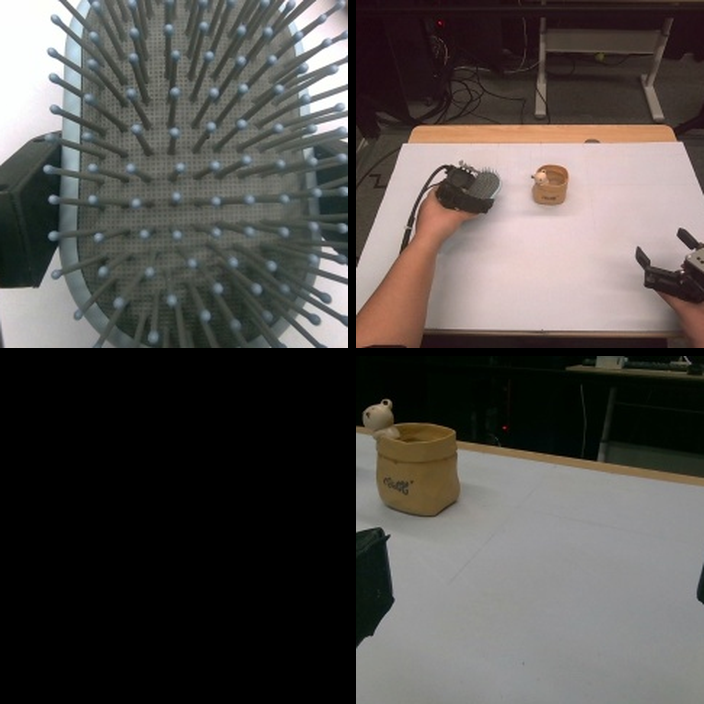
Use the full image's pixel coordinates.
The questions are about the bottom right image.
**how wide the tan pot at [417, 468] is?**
About 0.078 m

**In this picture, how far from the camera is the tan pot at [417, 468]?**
About 0.291 m

